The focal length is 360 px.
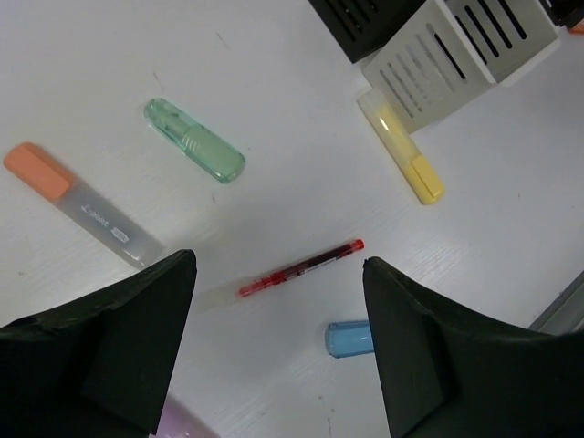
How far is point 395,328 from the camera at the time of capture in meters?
0.104

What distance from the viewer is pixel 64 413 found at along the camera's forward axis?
0.069 metres

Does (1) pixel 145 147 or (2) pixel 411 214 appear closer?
(1) pixel 145 147

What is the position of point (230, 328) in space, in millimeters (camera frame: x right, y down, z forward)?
(-48, 82, 277)

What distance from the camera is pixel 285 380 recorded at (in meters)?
0.284

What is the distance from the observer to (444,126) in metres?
0.350

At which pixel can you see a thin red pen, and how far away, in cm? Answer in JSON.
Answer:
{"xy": [300, 267], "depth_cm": 29.1}

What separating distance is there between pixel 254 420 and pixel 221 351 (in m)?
0.059

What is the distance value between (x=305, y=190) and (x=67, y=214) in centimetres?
17.8

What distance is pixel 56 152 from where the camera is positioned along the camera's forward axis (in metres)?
0.255

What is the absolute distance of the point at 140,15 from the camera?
28.1 cm

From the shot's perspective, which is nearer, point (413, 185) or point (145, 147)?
point (145, 147)

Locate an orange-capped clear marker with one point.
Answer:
(82,203)

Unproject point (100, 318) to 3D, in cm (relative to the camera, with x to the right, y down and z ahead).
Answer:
(-4.3, 2.1, 8.0)

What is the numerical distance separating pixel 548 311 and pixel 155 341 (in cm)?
40.2

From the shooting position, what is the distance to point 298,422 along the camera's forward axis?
0.284 m

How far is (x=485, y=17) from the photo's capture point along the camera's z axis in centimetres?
28.8

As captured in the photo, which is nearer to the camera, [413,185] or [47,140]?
[47,140]

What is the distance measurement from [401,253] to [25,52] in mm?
336
